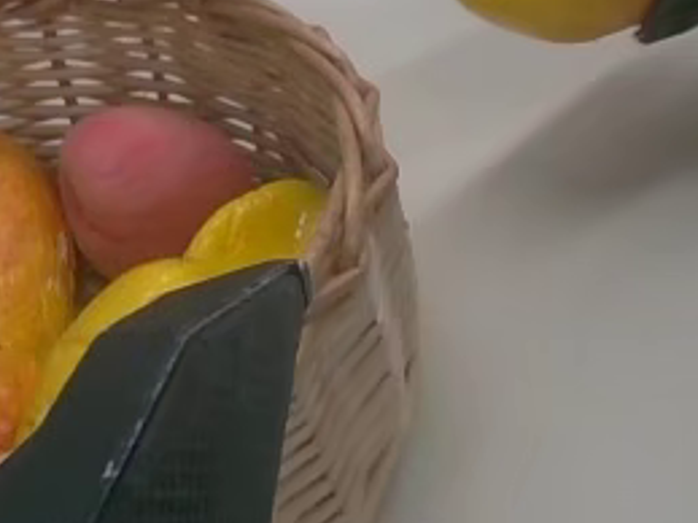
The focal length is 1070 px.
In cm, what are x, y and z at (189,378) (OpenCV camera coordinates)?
(-1.1, 0.8, 7.7)

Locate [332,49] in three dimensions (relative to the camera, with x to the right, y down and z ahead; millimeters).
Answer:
(-4, -57, 290)

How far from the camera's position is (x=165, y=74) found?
0.364m

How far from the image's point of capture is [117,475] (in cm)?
6.7

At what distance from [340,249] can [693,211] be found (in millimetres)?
171

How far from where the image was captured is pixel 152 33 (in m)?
0.358

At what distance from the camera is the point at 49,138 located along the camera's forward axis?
37.1 centimetres

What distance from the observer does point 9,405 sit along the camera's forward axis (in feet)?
0.927

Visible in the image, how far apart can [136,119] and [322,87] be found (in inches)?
2.89

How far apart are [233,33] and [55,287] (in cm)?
9.0

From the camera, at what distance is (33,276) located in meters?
0.321

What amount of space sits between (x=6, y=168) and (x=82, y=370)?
28.0 centimetres

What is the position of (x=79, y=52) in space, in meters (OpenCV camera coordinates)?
(-0.085, -0.068, 0.362)

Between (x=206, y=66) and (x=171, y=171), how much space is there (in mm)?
40

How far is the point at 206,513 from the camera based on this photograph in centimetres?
7.8

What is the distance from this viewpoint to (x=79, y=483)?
2.65 inches

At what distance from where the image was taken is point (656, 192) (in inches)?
14.55
